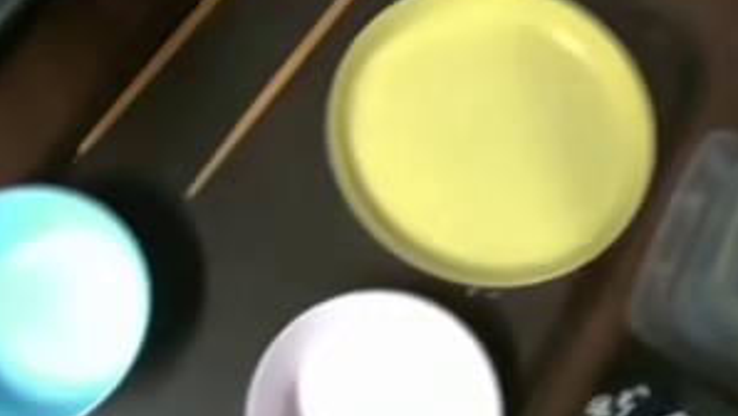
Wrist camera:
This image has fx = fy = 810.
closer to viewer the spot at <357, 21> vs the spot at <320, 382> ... The spot at <320, 382>.
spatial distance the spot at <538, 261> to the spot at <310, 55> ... 0.18 m.
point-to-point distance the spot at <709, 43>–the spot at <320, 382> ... 0.31 m.
